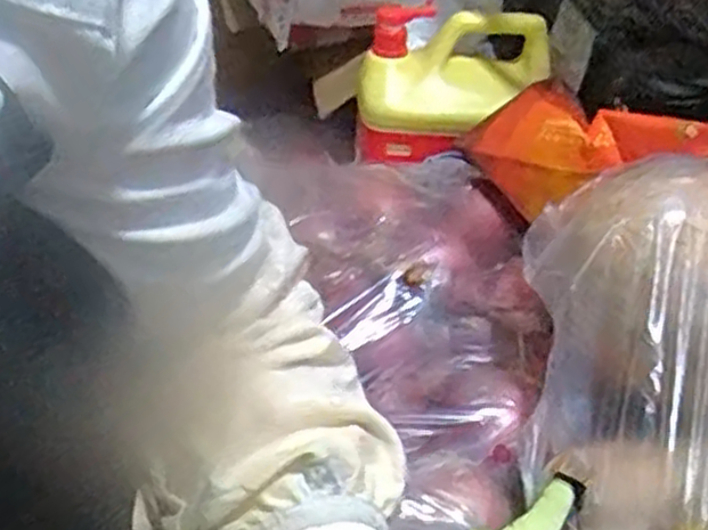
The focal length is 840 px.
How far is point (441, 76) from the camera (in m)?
0.86
